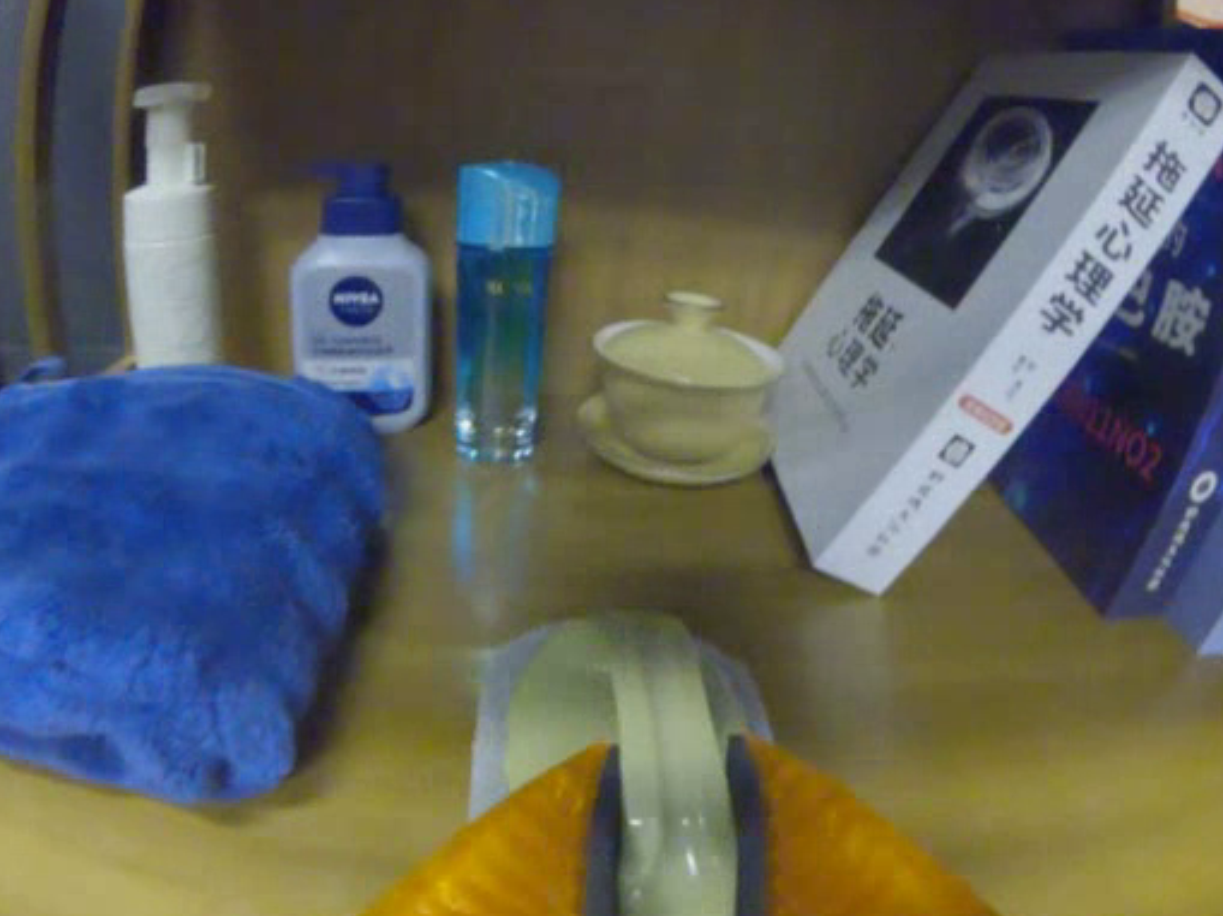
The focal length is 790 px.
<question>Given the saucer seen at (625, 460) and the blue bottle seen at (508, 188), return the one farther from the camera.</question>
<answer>The saucer</answer>
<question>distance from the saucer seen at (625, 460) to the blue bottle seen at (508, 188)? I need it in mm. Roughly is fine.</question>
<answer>About 133 mm</answer>
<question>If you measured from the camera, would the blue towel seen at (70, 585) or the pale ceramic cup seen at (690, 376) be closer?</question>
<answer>The blue towel</answer>
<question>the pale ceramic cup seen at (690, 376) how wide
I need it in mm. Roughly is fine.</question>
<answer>About 71 mm</answer>
